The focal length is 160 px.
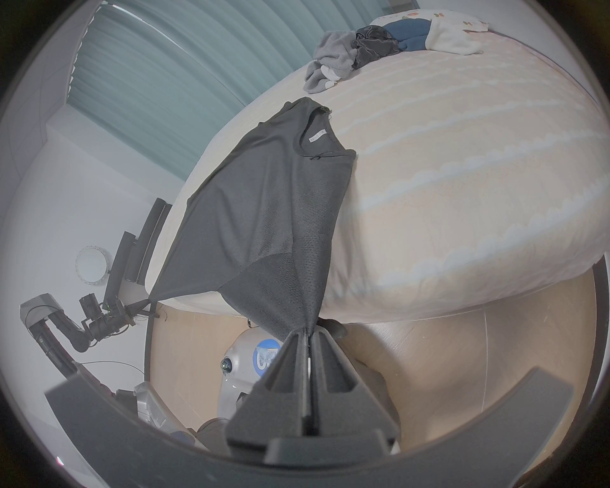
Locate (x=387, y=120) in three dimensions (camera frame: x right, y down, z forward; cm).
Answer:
(11.3, -17.0, 17.9)

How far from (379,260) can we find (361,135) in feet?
0.579

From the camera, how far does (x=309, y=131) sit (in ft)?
0.831

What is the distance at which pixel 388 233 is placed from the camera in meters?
0.132

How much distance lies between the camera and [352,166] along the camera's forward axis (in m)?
0.177

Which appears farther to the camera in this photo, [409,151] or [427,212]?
[409,151]

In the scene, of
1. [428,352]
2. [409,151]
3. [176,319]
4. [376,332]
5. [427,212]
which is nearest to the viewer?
[427,212]

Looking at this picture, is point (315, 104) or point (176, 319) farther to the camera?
point (176, 319)

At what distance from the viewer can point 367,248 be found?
0.458 feet

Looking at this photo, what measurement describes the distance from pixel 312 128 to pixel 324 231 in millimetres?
225

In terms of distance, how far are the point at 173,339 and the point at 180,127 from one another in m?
2.418

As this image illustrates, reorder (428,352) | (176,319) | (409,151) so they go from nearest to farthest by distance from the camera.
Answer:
1. (409,151)
2. (428,352)
3. (176,319)

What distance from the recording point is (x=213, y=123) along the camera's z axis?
1.486 meters

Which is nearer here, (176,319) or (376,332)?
(376,332)

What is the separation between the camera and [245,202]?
0.275 metres

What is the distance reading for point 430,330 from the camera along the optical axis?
1.198ft

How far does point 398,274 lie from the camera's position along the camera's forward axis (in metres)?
0.123

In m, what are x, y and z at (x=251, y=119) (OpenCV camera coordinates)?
(-0.245, -0.578, 0.629)

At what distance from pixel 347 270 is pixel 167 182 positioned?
3209mm

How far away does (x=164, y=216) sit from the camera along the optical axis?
6.097 feet

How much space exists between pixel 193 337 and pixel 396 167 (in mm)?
1495

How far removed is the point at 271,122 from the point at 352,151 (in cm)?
30.4

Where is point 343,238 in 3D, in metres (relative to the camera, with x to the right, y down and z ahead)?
(0.037, -0.005, 0.154)
